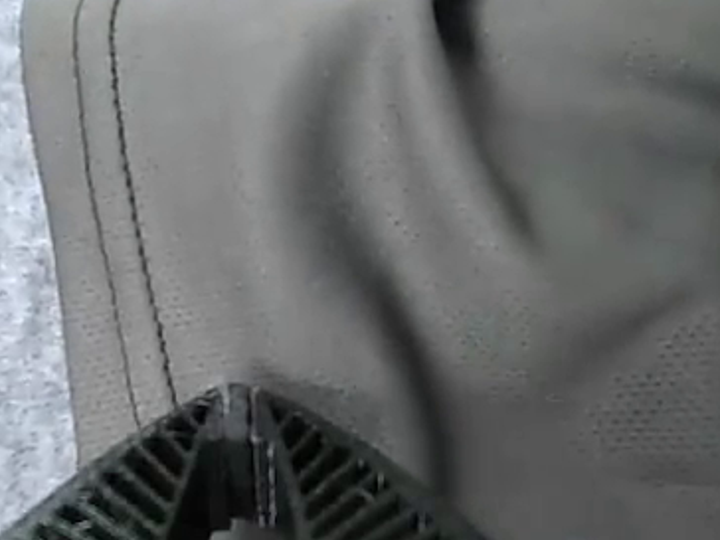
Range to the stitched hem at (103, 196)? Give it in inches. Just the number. 5.8
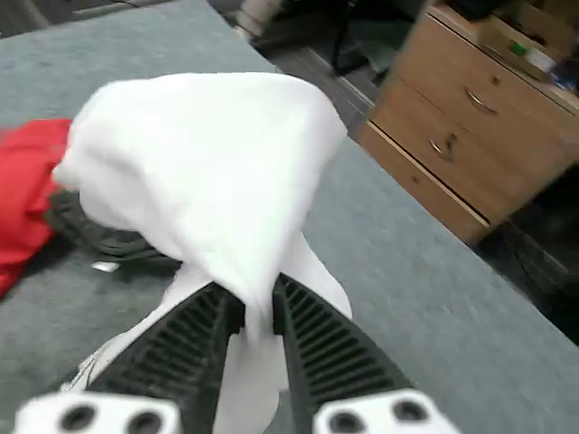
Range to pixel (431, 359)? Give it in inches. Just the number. 15.0
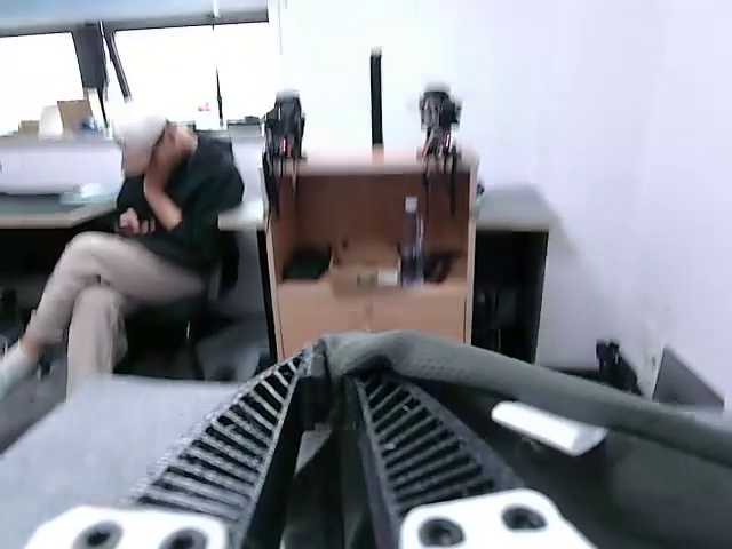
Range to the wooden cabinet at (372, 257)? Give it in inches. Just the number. 59.3
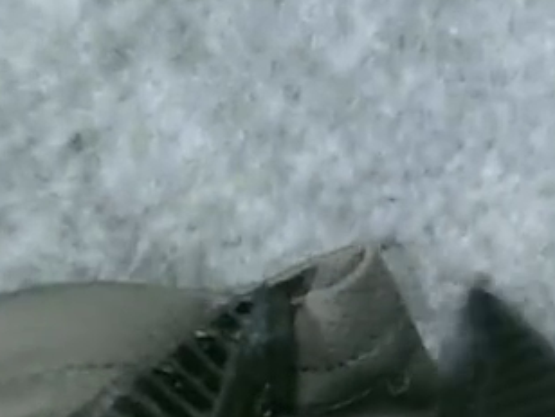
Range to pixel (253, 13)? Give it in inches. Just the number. 4.6
